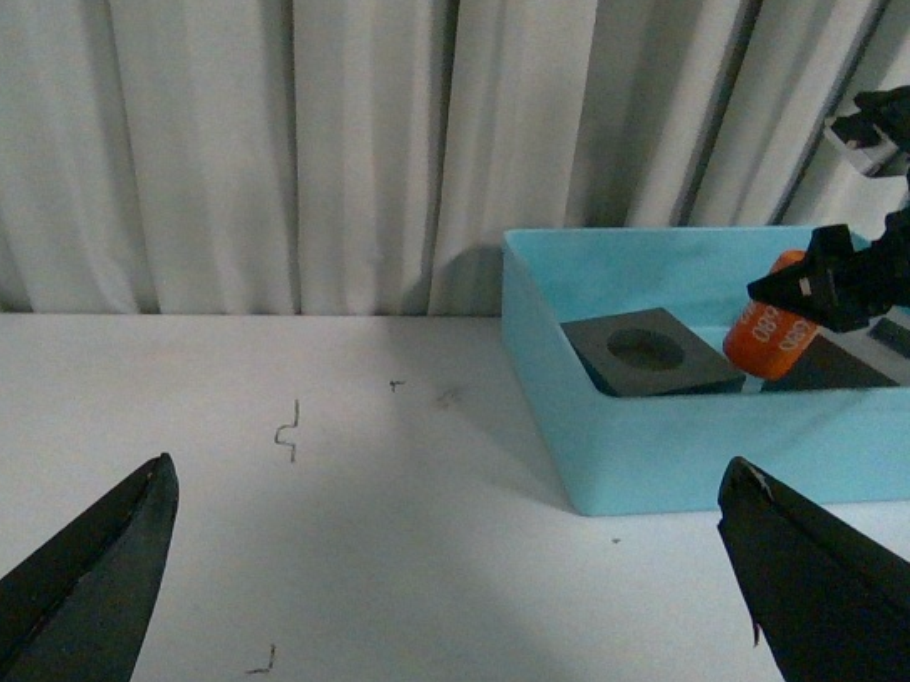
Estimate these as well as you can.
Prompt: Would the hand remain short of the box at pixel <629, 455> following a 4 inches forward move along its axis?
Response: Yes.

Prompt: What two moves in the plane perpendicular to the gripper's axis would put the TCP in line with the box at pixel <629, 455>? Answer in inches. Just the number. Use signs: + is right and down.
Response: (5.7, 7.9)

